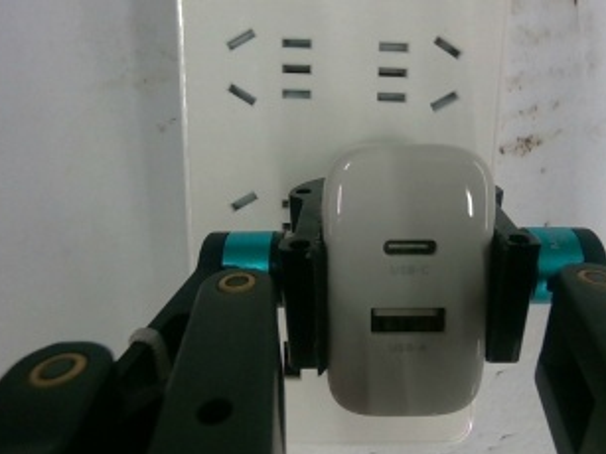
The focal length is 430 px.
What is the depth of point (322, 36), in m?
0.111
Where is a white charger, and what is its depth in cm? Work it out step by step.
Pixel: (407, 194)
Opposite edges: (408, 145), (408, 415)
Apparent size = 415 − 145 = 270 px
Actual size ≈ 6.0 cm
Distance from the camera = focal length × actual size ÷ apparent size = 430 × 6.0 ÷ 270 = 9.6 cm
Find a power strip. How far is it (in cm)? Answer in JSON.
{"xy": [318, 75], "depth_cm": 11.3}
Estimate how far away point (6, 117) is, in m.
0.140
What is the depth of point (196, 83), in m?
0.112
